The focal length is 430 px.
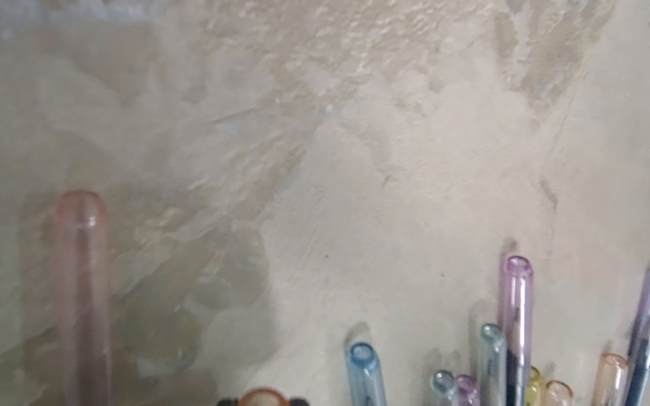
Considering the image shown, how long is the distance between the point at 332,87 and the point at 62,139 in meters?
0.06

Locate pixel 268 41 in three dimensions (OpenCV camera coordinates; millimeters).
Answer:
(-13, -32, 88)

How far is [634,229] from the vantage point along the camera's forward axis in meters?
0.21

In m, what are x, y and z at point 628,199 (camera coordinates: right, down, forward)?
(0.127, -0.002, 0.201)

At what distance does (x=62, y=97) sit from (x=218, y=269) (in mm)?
45

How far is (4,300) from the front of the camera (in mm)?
70

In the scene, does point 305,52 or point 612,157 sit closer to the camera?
point 305,52

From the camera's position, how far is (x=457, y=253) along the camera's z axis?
0.467 ft

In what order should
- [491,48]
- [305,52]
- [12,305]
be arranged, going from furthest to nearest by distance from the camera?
[491,48] → [305,52] → [12,305]

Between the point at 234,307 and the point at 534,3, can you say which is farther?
the point at 534,3

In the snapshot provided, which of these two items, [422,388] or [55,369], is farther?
[422,388]

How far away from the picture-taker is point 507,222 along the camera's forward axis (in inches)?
6.05

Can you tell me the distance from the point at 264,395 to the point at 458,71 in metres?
0.09

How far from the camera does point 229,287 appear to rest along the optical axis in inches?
3.80

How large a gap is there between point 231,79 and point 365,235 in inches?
2.12

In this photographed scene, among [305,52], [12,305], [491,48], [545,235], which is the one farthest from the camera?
[545,235]

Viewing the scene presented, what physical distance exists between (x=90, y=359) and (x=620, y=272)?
0.22 m

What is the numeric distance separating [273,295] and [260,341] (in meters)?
0.01

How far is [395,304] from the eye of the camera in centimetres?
13.1

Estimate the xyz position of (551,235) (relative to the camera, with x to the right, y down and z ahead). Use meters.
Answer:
(0.082, 0.011, 0.172)

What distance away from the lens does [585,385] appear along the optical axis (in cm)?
22.4

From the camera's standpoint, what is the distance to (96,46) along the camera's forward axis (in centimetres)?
7.0

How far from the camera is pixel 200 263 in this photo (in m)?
0.09
